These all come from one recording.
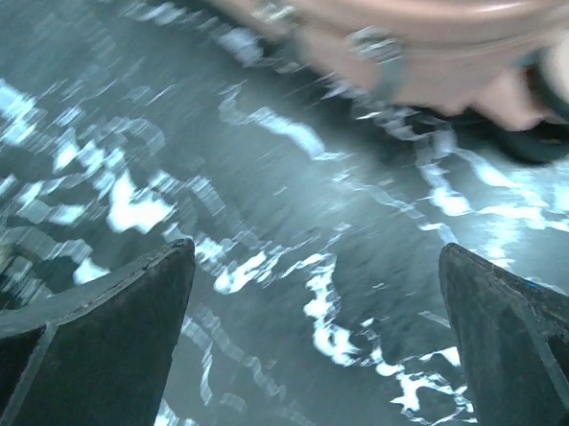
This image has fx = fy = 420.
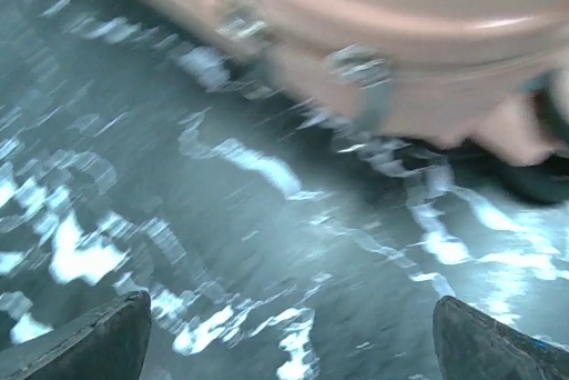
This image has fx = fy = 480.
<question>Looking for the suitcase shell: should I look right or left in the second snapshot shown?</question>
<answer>right</answer>
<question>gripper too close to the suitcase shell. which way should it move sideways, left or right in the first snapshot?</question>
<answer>left</answer>
